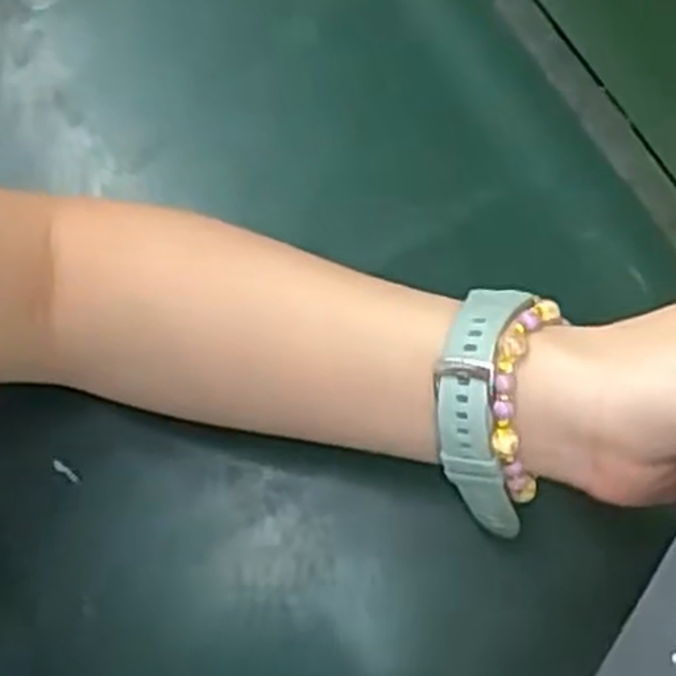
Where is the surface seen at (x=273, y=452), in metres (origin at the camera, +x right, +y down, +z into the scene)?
(-0.024, 0.045, 0.408)

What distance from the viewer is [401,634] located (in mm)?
392

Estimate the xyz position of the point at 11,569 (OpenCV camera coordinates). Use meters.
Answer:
(-0.121, 0.086, 0.402)

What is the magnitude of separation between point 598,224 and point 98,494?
0.240 m

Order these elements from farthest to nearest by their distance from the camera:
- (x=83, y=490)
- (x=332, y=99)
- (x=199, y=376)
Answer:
(x=332, y=99)
(x=83, y=490)
(x=199, y=376)

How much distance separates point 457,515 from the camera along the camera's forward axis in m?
0.396

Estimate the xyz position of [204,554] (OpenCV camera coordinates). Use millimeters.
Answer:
(-50, 84, 406)

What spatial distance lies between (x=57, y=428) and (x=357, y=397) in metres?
0.142

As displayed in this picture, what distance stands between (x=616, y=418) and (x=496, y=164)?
19.8 centimetres

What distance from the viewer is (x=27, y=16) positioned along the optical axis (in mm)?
475

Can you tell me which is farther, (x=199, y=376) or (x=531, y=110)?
(x=531, y=110)

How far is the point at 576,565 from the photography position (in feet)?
1.247

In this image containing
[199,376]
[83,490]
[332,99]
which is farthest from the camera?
[332,99]

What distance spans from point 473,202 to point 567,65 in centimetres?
8.4

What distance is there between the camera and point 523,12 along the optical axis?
0.455 metres

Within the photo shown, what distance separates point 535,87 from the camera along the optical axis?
44.3 cm

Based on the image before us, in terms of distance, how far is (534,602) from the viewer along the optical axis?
383mm

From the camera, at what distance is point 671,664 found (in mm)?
231

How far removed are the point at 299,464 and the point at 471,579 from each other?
82mm

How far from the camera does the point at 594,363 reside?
0.275 meters

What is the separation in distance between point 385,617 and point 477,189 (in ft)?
0.618

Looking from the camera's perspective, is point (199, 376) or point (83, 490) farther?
point (83, 490)
